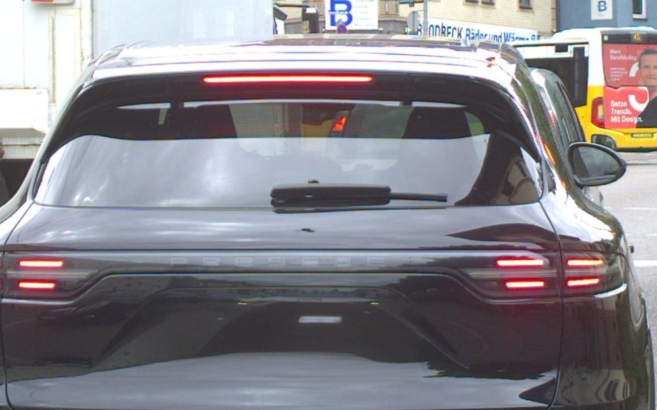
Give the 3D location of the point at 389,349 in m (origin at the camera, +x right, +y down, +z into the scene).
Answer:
(0.15, 0.36, 5.61)

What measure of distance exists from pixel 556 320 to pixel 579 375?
5.7 inches

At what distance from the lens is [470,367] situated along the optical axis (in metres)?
5.47

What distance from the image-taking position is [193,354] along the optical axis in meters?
5.63

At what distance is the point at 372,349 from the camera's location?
5621 millimetres

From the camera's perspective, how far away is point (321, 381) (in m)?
5.59

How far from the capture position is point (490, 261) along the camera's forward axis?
5590 mm

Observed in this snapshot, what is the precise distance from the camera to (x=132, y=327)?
5544 millimetres

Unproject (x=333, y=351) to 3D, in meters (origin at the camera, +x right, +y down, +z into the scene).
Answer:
(0.01, 0.36, 5.55)

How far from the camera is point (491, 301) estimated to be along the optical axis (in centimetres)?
558

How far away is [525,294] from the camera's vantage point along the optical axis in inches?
222

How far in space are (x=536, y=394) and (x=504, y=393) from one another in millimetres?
91

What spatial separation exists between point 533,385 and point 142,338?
100 cm

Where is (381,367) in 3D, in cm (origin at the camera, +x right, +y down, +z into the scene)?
(13, 39, 553)

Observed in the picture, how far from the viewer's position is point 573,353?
5.60 m

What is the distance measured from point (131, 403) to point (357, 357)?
0.62 metres

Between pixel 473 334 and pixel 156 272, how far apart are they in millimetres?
795

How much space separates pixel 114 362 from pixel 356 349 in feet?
1.99
